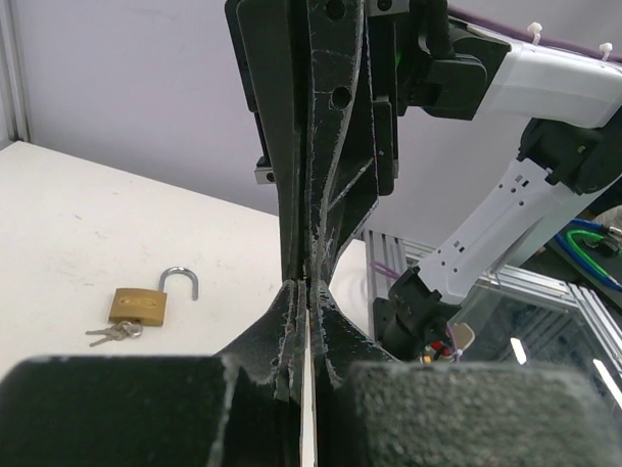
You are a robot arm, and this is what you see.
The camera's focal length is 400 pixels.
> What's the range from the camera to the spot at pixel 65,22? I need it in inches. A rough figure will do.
Approx. 27 inches.
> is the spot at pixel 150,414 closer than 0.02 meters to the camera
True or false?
False.
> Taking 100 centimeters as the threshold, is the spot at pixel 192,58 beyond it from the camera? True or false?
False.
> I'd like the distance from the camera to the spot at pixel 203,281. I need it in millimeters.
Approx. 613 millimeters.
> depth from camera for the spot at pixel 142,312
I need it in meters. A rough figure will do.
Approx. 0.52 meters.
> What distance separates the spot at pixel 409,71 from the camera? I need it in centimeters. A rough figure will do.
Approx. 26 centimeters.
